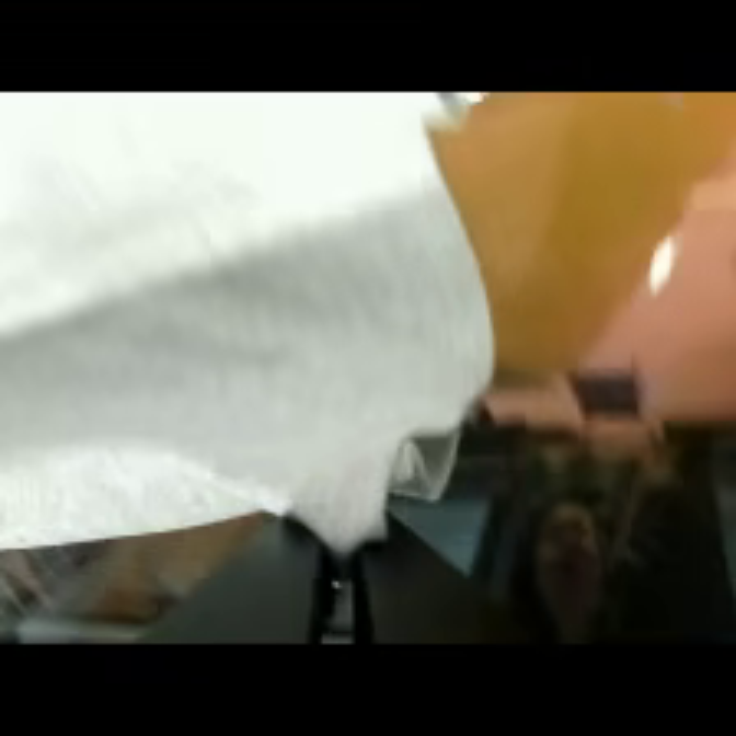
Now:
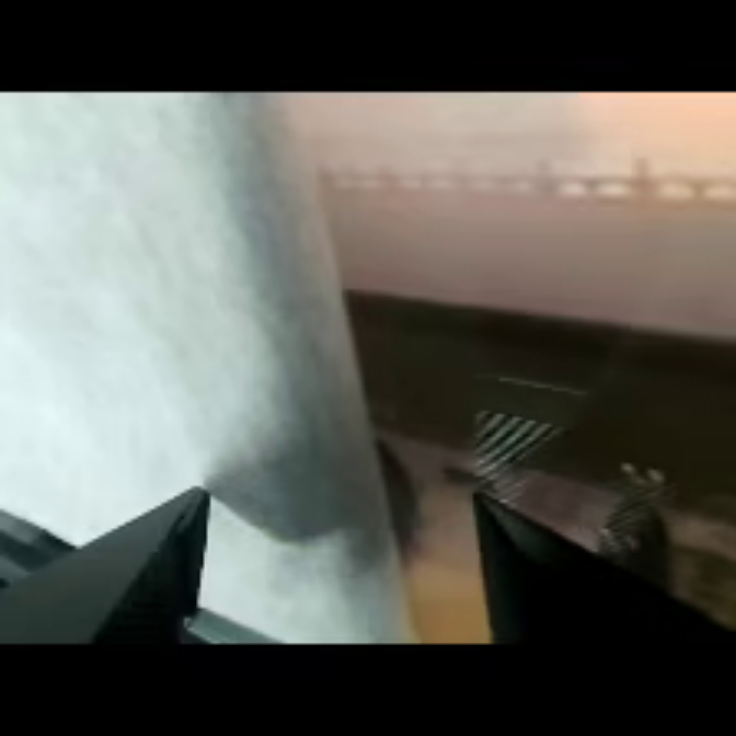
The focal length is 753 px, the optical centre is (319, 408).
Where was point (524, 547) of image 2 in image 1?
on the gripper
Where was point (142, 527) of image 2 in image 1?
on the gripper
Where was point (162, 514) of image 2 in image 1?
on the gripper
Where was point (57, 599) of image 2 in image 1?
on the gripper
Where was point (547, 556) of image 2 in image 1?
on the gripper
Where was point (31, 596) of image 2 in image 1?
on the gripper
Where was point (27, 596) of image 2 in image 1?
on the gripper
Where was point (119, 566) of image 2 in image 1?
on the gripper
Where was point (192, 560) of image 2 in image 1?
on the gripper
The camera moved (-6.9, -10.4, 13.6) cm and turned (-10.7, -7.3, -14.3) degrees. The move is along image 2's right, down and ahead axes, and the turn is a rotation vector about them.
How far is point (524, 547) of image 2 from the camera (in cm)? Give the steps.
Same point in image 1: it moves with the camera, so can't triangulate
Depth ≈ 15.9 cm
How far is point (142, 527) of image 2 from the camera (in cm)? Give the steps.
Same point in image 1: it moves with the camera, so can't triangulate
Depth ≈ 16.4 cm
